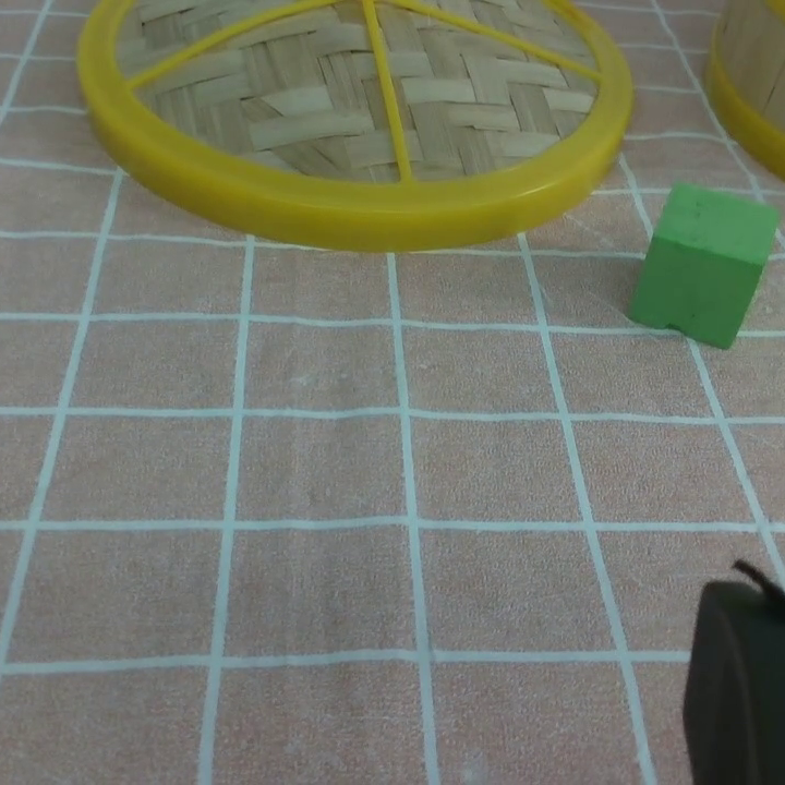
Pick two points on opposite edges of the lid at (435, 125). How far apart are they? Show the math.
Real span ≈ 19.9 cm
Opposite edges: (94, 125), (626, 125)
Span in the image = 626 - 94 = 532 px
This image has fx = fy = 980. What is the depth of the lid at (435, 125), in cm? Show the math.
Distance from the camera = focal length × real span / span in the image = 980 × 19.9 / 532 = 36.7 cm
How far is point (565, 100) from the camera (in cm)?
38.0
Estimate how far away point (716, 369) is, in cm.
31.4
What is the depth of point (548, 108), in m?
0.374
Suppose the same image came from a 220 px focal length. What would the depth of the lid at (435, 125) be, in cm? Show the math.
Distance from the camera = focal length × real span / span in the image = 220 × 19.9 / 532 = 8.2 cm
